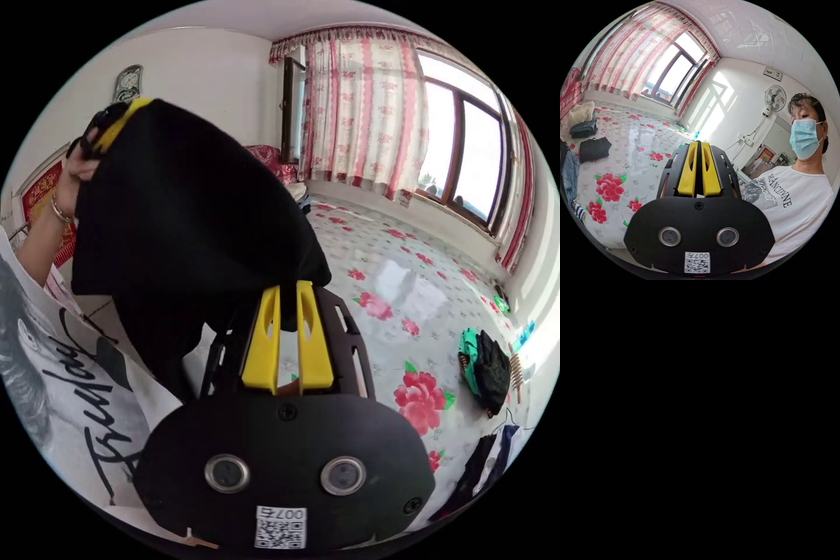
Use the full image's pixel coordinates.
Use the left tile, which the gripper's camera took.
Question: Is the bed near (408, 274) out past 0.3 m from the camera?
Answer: Yes.

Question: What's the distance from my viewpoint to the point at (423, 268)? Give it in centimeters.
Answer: 82.5 cm.

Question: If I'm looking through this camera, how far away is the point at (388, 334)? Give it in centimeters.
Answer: 49.9 cm.

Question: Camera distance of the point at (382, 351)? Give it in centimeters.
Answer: 45.0 cm.

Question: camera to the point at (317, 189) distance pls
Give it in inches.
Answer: 72.4 in.

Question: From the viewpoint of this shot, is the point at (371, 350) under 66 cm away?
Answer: Yes.

